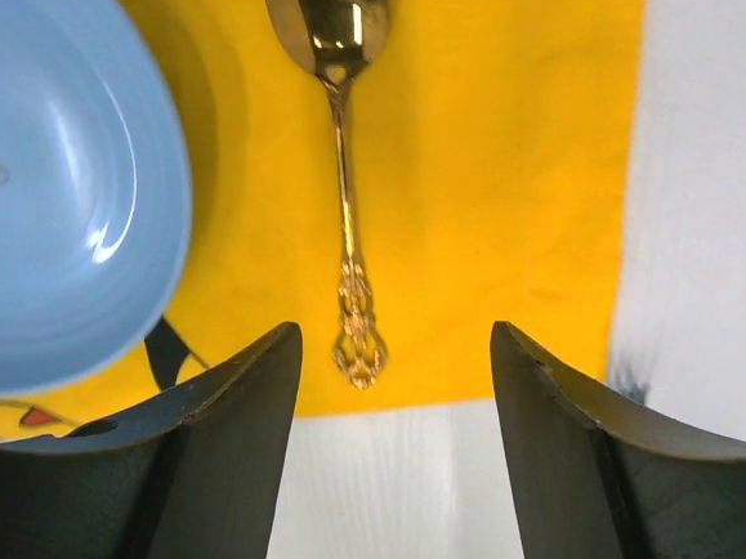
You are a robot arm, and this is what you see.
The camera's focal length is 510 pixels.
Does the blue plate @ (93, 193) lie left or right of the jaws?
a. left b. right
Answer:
a
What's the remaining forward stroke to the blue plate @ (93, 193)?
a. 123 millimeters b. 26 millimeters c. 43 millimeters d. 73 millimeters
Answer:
d
